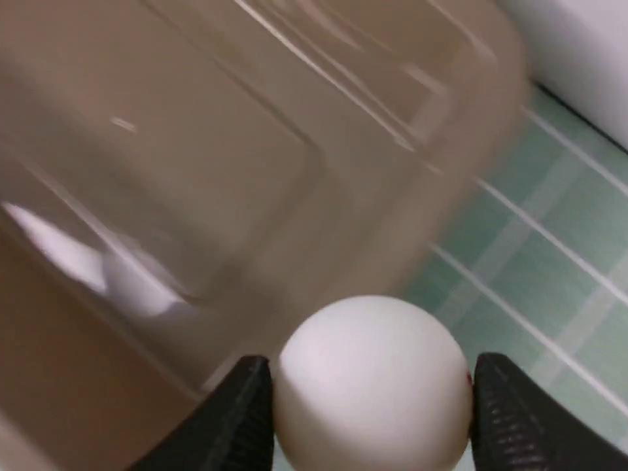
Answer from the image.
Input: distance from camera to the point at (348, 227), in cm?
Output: 28 centimetres
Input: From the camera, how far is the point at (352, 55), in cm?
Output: 28 centimetres
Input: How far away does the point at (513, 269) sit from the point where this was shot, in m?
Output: 0.27 metres
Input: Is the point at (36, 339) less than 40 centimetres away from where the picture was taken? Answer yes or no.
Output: yes
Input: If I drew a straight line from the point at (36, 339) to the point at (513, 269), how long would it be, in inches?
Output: 8 inches
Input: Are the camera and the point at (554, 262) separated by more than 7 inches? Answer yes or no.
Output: yes
